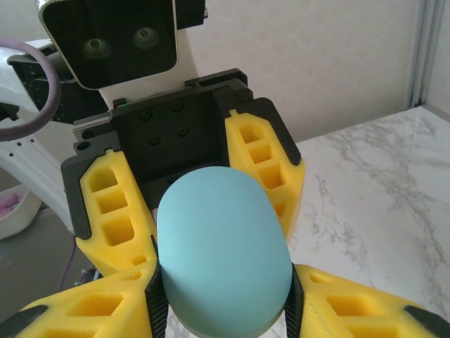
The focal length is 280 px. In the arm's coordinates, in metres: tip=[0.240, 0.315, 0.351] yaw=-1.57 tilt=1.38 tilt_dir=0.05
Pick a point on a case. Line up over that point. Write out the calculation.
Case: pixel (221, 253)
Going straight down, the gripper lands at: (229, 273)
Offset right in the image ~ 0.001 m
Offset up in the image ~ -0.002 m
Image right, in the arm's axes = (cos(yaw), sin(yaw)) = (cos(-1.57), sin(-1.57)) = (0.001, -1.000)
Image up, in the arm's axes = (-sin(yaw), cos(yaw)) = (1.000, 0.001)
Move = offset right * image right + offset up * image up = 0.001 * (0.001, -1.000) + (-0.002) * (1.000, 0.001) = (-0.002, -0.001) m
Goal = tip + move = (0.240, 0.315) + (-0.002, -0.001) = (0.238, 0.314) m
Length of the move = sqrt((-0.002)**2 + (-0.001)**2) = 0.002 m
Lined up before moving (within 0.02 m)? 0.002 < 0.02, so yes
